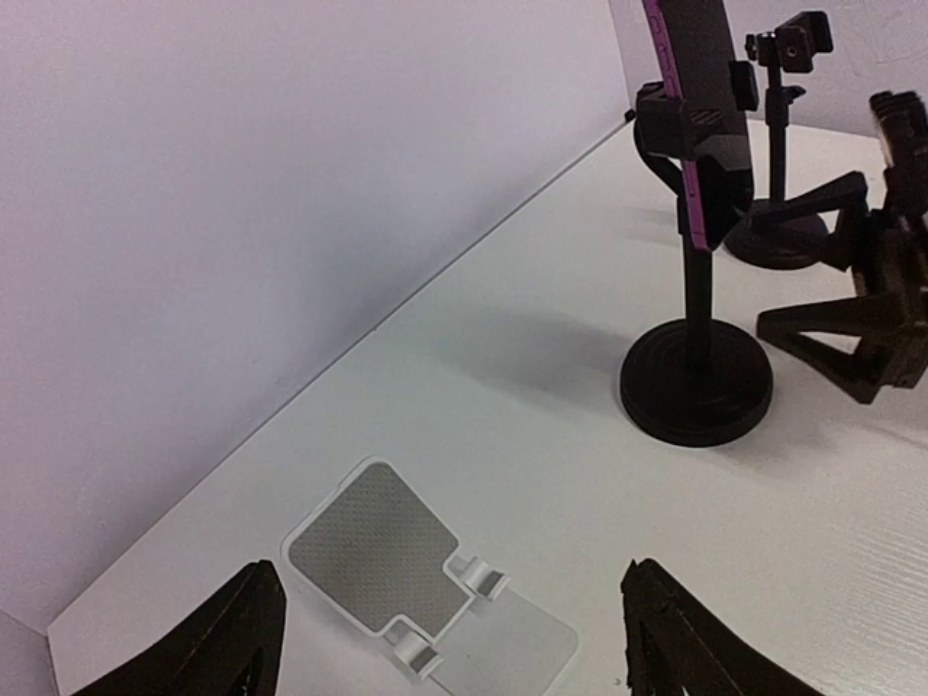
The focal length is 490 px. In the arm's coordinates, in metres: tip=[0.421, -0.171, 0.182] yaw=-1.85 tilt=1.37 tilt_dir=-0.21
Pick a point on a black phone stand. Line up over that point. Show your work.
Black phone stand: at (788, 50)
Spot straight below the gripper: below the image
Error right in the image ≈ 0.267 m
Error up in the image ≈ 0.293 m
Image right, in the arm's axes = (cos(yaw), sin(yaw)) = (cos(-1.85), sin(-1.85)) = (-0.276, -0.961)
Image up, in the arm's axes = (-sin(yaw), cos(yaw)) = (0.961, -0.276)
Move = error right × image right + error up × image up = 0.267 × (-0.276, -0.961) + 0.293 × (0.961, -0.276) = (0.208, -0.337) m
Goal = tip + move = (0.421, -0.171) + (0.208, -0.337) = (0.629, -0.508) m
Distance to move = √(0.208² + (-0.337)²) = 0.396 m
Lined up already (within 0.02 m)? 0.396 ≥ 0.02, so no
